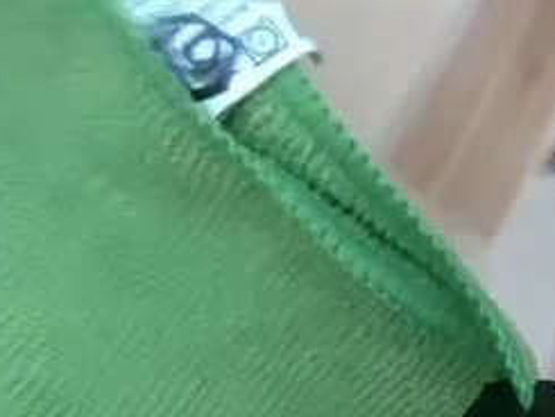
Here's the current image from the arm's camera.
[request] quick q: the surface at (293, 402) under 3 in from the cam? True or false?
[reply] false
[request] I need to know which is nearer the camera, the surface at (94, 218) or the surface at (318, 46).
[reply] the surface at (94, 218)
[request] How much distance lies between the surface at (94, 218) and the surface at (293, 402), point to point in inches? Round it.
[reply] 2 in
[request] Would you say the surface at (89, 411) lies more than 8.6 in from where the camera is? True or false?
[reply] false
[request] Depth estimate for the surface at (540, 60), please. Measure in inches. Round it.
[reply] 9 in
